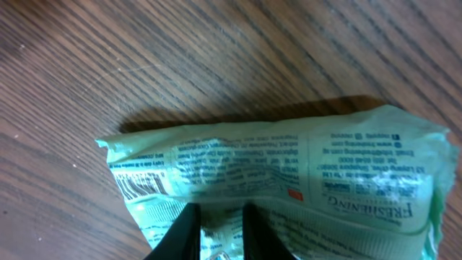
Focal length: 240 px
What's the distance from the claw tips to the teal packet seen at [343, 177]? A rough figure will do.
5 centimetres.
